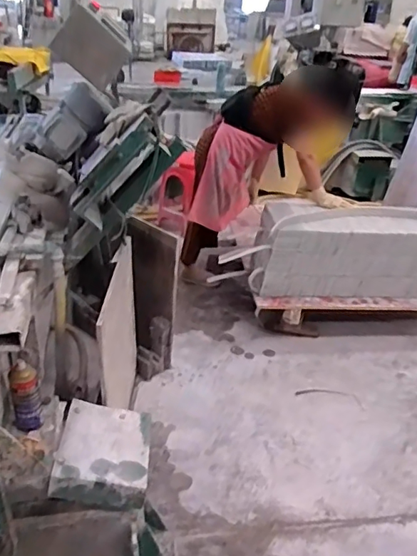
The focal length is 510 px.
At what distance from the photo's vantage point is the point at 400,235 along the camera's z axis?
83.76 inches

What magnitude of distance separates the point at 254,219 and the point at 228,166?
1.752ft

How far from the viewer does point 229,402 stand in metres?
1.89

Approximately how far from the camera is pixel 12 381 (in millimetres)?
1132

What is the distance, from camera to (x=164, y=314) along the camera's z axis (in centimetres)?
194.3

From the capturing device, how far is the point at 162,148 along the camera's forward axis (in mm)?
1414

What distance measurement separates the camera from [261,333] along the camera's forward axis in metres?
2.33

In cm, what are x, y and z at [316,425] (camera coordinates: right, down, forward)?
(38.4, 52.9, 180.6)

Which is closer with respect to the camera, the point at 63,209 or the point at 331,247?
the point at 63,209

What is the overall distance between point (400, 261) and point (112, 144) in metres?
1.38

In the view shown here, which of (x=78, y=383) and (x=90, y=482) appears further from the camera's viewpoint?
(x=78, y=383)

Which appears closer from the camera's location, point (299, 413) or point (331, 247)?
point (299, 413)

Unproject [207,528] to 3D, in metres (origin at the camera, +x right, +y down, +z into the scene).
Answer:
(-0.002, 0.716, 1.427)

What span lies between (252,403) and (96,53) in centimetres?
128.2

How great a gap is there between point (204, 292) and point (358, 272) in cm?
80.9

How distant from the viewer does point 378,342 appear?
2.36 m

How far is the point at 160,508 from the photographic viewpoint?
1.47m

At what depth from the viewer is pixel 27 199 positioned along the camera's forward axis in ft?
5.03

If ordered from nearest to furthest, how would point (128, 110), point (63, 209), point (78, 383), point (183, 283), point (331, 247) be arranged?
point (128, 110) → point (63, 209) → point (78, 383) → point (331, 247) → point (183, 283)

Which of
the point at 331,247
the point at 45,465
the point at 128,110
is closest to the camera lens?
the point at 45,465

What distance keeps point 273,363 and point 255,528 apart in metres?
0.78

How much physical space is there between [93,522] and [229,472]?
1.859ft

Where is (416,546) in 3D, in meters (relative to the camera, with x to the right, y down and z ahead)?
(0.578, 0.746, 1.403)
